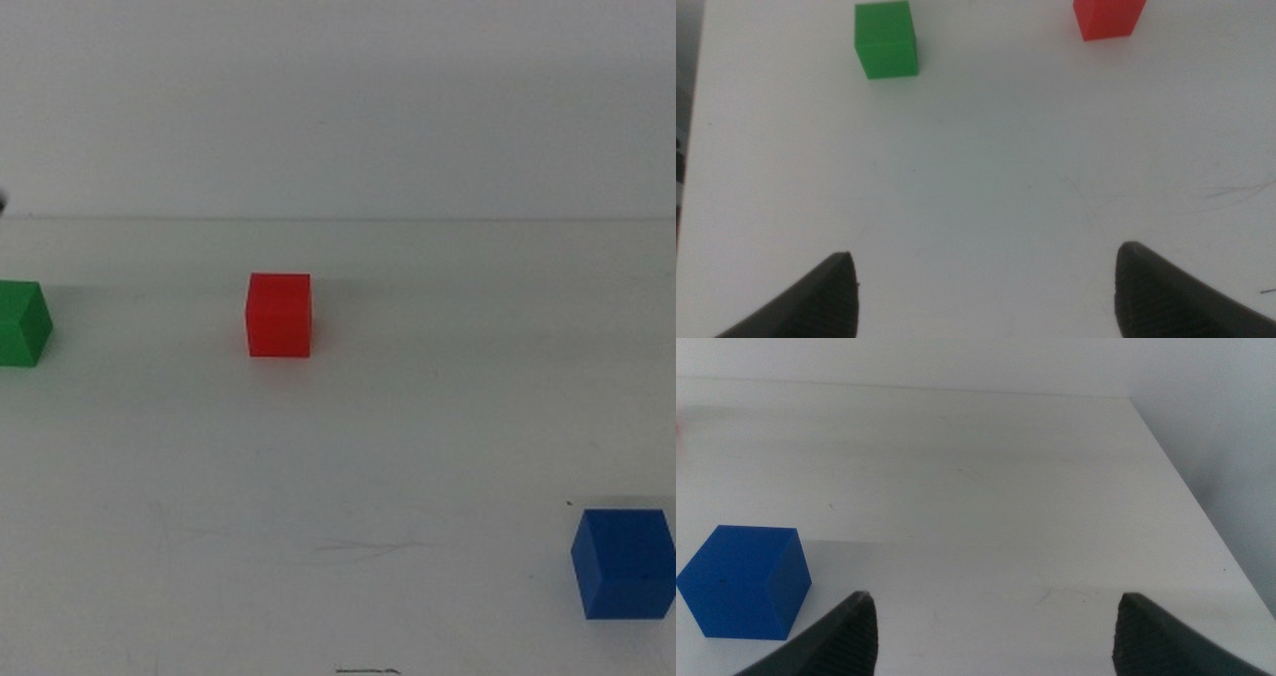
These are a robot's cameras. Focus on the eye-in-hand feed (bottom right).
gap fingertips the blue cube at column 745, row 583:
182 mm
